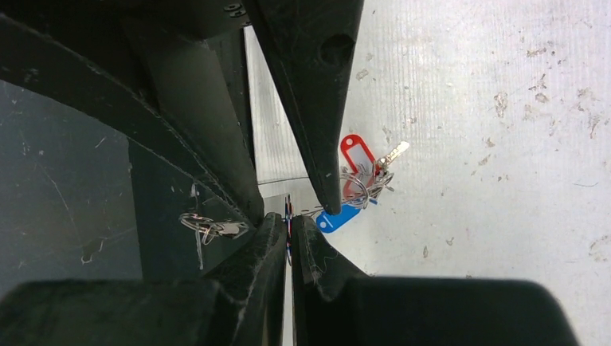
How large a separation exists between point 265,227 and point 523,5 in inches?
12.26

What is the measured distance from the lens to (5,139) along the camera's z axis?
0.381m

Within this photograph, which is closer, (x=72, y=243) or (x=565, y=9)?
(x=565, y=9)

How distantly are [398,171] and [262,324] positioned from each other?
273mm

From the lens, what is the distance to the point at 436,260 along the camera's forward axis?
32.4 centimetres

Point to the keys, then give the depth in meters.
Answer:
(374, 173), 0.325 meters

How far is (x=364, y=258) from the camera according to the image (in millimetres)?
333

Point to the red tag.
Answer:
(357, 155)

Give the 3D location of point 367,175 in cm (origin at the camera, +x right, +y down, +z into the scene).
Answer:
(5.8, 0.3, 32.6)

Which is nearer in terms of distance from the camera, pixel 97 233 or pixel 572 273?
pixel 572 273

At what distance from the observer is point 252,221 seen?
0.435ft

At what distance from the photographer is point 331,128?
0.327 ft

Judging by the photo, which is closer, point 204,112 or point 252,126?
point 204,112

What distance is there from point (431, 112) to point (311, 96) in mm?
255

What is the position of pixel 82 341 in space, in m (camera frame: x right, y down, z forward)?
(-0.020, 0.015, 0.030)

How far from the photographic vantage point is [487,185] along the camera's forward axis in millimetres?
312

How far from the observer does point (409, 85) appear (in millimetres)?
315

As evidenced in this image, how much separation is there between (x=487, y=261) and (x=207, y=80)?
0.997 ft

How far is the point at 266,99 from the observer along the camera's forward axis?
33.5 centimetres

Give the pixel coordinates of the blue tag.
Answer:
(341,219)
